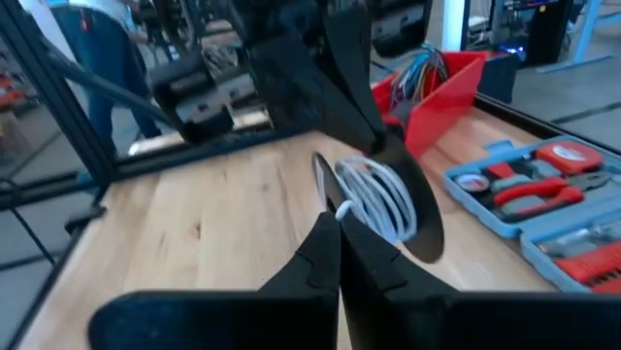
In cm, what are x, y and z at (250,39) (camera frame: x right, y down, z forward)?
(-3.1, -7.1, 16.5)

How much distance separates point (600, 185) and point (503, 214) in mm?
120

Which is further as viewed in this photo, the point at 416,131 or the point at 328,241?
the point at 416,131

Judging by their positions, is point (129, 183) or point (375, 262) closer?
point (375, 262)

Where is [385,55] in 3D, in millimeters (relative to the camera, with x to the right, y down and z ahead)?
(54, -84, 224)

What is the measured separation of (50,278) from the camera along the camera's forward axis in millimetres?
400

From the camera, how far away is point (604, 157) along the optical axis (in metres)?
0.389

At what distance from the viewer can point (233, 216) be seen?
446 mm

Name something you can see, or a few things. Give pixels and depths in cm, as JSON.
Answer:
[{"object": "matt black disc", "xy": [420, 228], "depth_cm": 13.7}]

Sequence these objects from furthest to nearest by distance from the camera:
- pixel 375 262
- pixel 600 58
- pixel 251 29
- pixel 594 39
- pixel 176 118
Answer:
pixel 594 39 → pixel 600 58 → pixel 176 118 → pixel 251 29 → pixel 375 262

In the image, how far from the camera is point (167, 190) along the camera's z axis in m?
0.533

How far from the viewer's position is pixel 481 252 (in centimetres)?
32.6

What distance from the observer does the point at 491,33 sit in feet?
10.351

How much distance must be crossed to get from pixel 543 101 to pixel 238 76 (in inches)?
106.08

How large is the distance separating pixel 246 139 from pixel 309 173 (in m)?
0.171

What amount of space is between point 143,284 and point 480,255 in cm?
37.6

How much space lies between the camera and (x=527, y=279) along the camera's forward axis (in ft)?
0.961

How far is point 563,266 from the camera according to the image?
27.4 centimetres
